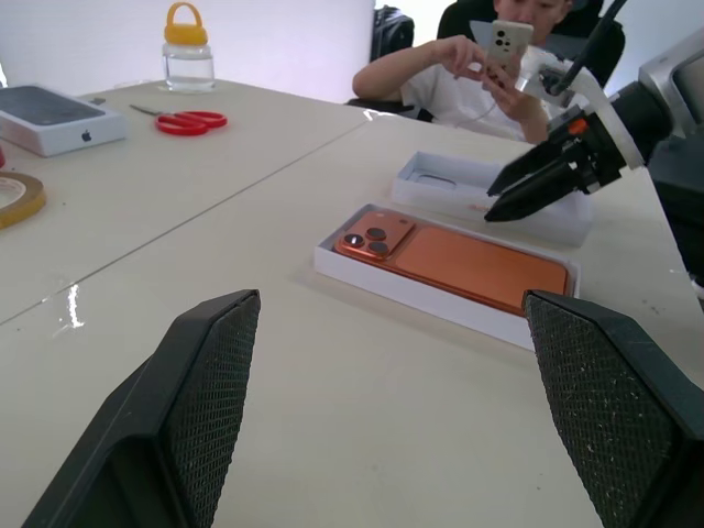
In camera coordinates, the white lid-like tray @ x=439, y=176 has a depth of 50.3 cm.
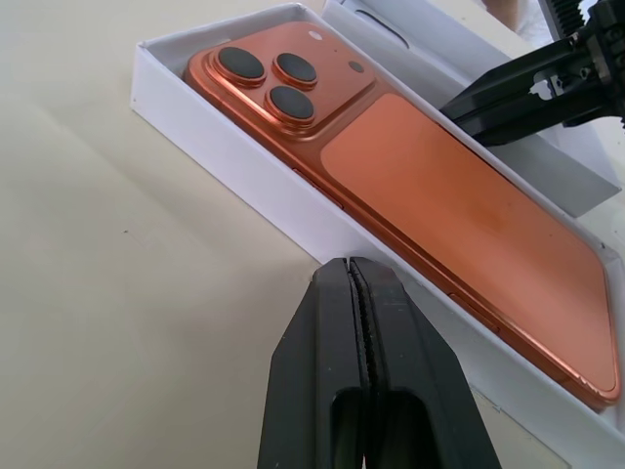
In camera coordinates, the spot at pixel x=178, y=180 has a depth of 11.1 cm.
